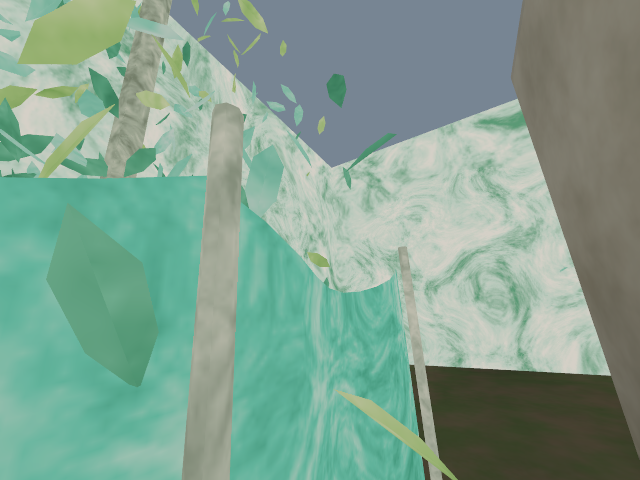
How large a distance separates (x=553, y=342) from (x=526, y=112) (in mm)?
3881

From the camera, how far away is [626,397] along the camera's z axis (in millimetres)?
1510

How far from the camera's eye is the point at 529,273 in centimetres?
435.3

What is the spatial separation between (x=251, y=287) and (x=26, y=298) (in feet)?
0.658

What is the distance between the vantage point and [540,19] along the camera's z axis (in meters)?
1.556

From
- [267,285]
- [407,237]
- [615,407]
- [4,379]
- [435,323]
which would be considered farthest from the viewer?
[407,237]

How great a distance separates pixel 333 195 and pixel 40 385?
22.386ft

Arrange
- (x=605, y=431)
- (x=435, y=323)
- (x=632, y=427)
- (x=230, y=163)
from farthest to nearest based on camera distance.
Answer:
(x=435, y=323) > (x=605, y=431) > (x=632, y=427) > (x=230, y=163)

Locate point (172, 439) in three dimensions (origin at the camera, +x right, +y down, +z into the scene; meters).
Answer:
(-0.141, 0.191, 0.238)

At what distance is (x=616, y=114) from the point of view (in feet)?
3.554

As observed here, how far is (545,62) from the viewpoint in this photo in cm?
161.2

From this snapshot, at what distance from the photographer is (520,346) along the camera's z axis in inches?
165.85

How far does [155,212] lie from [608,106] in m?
1.798

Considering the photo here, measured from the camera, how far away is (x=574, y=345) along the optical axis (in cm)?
388.9

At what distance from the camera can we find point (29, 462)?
0.587ft

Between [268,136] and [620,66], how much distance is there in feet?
14.873

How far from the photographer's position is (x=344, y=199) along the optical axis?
6.651 meters

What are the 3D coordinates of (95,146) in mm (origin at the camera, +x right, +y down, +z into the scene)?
(-2115, -881, 2349)

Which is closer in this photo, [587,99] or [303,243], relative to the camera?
[587,99]

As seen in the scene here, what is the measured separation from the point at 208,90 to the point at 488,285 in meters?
5.740

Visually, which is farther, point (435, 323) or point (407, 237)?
point (407, 237)

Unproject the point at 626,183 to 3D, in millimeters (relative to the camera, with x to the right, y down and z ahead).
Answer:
(1370, -252, 1114)

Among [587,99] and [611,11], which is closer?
[611,11]
